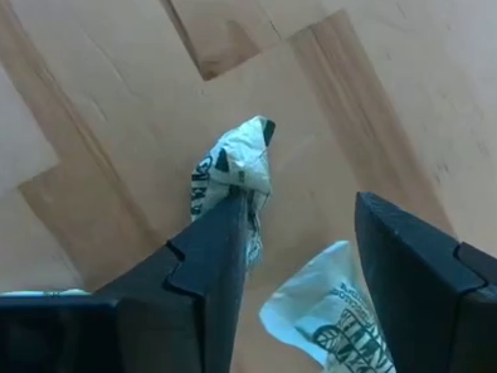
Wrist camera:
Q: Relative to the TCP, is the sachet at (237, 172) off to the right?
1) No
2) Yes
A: 1
